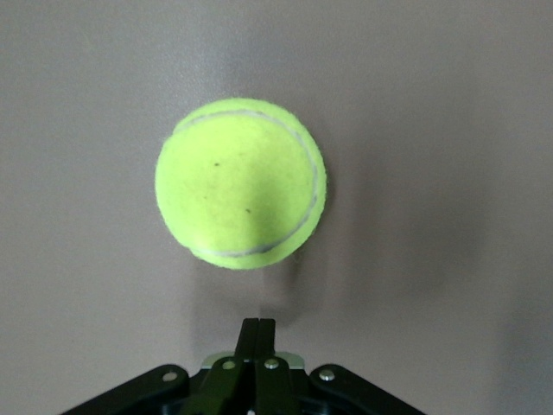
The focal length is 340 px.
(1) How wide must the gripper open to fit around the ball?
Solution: 2.5 inches
